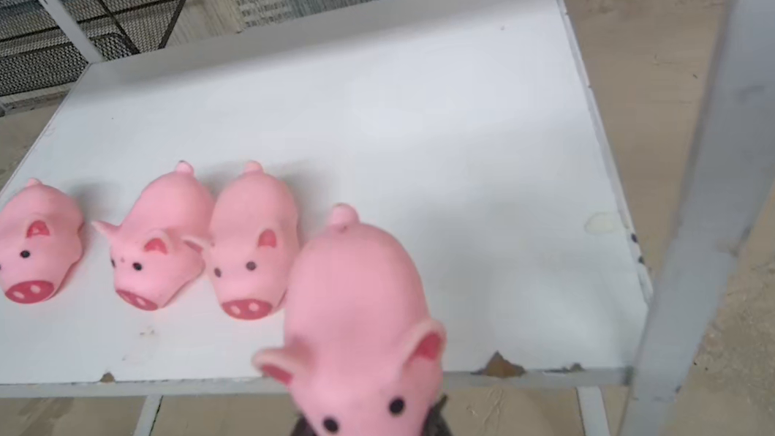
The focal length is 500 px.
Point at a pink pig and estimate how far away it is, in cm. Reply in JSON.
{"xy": [357, 363], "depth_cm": 8.2}
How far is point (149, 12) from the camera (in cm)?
55.9
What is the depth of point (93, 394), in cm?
17.5
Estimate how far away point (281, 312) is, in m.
0.165
